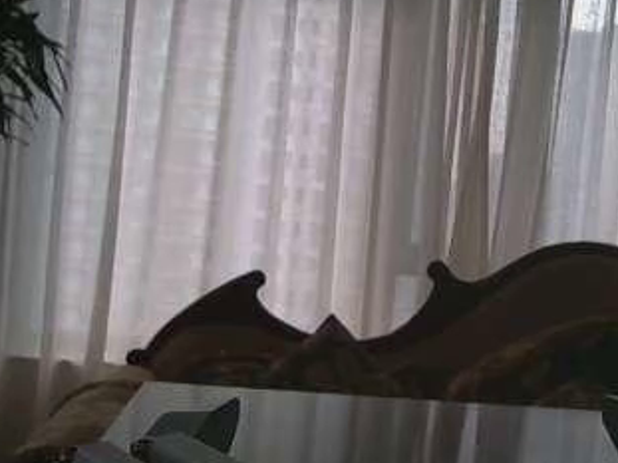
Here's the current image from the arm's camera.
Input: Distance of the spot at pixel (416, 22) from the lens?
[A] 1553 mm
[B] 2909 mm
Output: [B] 2909 mm
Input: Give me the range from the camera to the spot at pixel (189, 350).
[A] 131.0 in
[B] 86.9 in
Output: [B] 86.9 in
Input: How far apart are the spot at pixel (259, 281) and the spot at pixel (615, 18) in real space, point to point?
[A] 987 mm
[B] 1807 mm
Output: [B] 1807 mm
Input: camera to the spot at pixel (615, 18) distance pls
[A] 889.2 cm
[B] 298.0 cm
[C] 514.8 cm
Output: [B] 298.0 cm
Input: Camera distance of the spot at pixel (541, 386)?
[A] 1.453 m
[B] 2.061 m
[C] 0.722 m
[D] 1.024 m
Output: [B] 2.061 m
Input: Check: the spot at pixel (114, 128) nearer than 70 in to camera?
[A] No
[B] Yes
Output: [A] No
